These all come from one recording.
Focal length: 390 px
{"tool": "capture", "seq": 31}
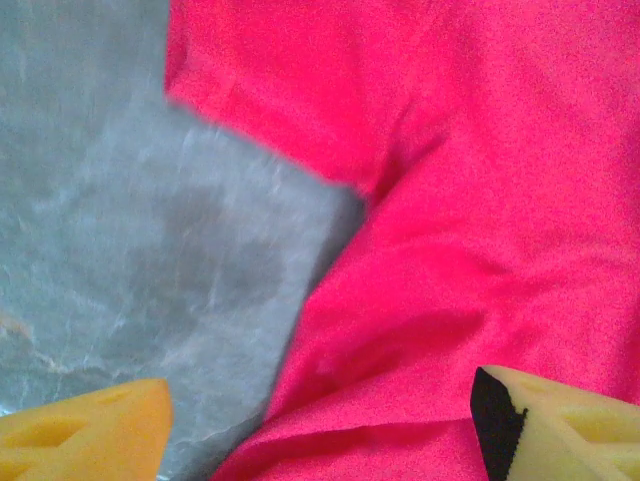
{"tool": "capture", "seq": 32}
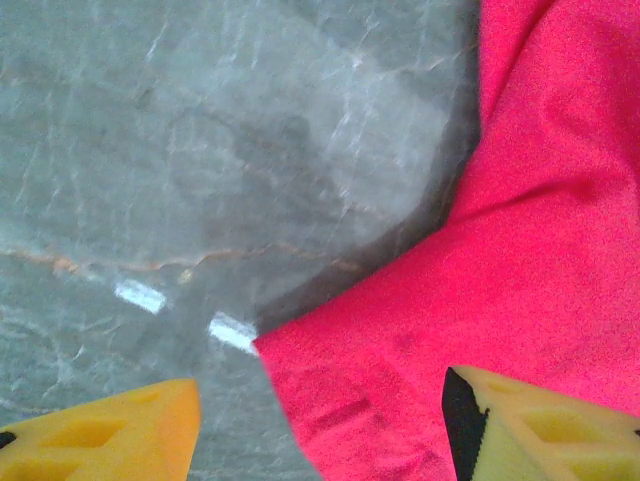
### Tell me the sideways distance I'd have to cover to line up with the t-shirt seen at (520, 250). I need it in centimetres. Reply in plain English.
About 8.1 centimeters to the right.

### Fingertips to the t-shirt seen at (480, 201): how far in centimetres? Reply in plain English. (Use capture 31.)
About 16.9 centimeters straight-line.

